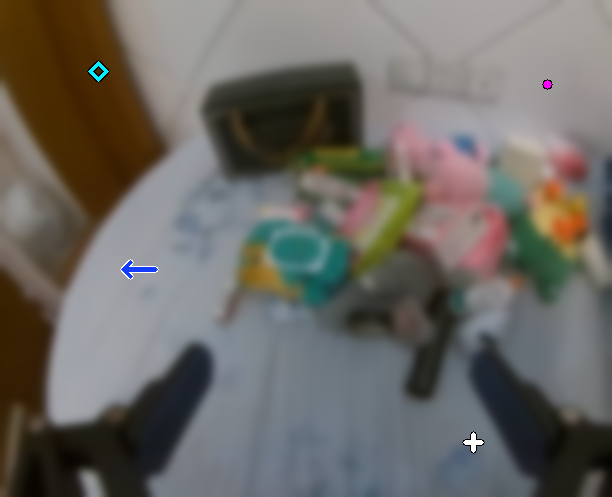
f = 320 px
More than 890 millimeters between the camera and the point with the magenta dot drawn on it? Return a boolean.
false
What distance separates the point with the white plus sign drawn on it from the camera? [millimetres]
296 millimeters
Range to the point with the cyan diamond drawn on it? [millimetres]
535 millimeters
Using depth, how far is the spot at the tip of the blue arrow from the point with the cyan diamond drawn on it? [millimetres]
474 millimeters
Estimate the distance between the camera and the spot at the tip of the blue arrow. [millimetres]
548 millimeters
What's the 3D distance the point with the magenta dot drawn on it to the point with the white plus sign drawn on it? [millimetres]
708 millimeters
